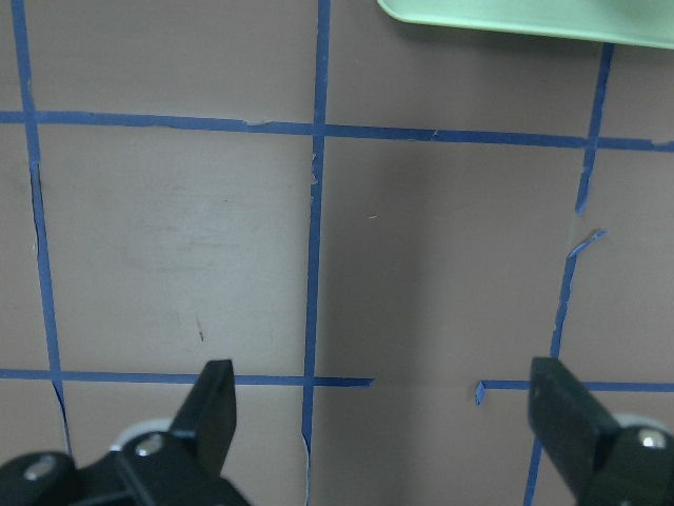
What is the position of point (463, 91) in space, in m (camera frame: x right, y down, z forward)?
(0.100, -0.134, 0.414)

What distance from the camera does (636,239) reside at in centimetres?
45.7

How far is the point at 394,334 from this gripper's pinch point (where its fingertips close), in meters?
0.315

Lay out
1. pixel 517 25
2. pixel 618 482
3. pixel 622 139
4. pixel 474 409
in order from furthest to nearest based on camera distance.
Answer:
pixel 474 409 → pixel 622 139 → pixel 517 25 → pixel 618 482

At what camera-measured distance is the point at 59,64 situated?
394mm

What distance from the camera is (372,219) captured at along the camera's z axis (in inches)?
17.31

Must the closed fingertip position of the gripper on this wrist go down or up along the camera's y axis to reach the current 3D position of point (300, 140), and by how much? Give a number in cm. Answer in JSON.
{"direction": "up", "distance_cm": 13.2}

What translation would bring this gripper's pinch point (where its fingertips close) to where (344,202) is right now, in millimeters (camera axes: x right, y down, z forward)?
(-12, -81, 275)

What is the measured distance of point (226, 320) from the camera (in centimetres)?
45.8

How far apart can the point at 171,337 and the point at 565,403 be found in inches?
15.95

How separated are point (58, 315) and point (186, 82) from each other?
241 mm

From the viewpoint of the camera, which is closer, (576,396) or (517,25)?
(576,396)

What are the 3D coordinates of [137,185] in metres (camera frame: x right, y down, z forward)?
(-0.178, -0.057, 0.422)

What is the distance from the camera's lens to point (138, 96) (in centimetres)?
40.3

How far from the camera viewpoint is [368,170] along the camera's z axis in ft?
1.404

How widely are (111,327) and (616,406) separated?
1.650 ft

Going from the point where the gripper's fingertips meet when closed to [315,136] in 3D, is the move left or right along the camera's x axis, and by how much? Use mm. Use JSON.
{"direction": "left", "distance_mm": 37}

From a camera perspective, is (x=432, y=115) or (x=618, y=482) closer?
(x=618, y=482)

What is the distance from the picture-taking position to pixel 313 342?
46.7cm

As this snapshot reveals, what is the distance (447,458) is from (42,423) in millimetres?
403

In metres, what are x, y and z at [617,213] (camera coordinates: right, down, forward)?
(0.248, -0.034, 0.449)

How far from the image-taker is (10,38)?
1.270 feet

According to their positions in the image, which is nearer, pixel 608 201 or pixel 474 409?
pixel 608 201

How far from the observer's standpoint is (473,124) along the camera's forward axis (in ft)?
1.386

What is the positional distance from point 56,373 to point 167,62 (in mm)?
305

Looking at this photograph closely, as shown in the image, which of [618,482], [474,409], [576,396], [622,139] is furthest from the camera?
[474,409]

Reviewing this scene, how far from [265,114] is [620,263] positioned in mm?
352
